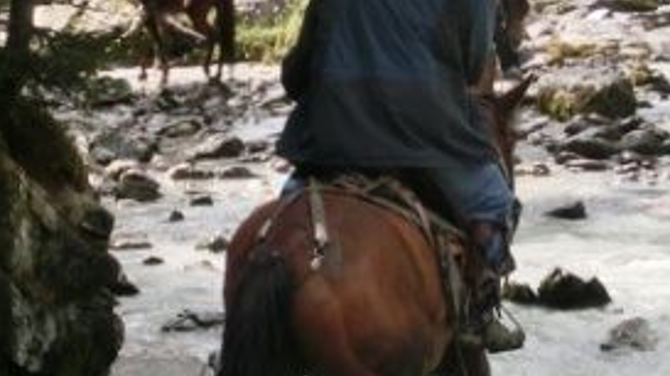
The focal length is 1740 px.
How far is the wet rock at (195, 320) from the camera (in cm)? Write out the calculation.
Opposite edges: (162, 323), (222, 321)
Real size ≈ 36.6 cm
Size in pixels = sqrt((222 - 162)^2 + (323 - 321)^2) = 60 px
Depth = focal length * real size / size in pixels = 1740 * 36.6 / 60 = 1061.4 cm
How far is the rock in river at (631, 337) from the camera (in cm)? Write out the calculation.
Opposite edges: (599, 343), (656, 340)
Real size ≈ 32.7 cm
Size in pixels = sqrt((656 - 599)^2 + (343 - 340)^2) = 57 px
Depth = focal length * real size / size in pixels = 1740 * 32.7 / 57 = 998.2 cm
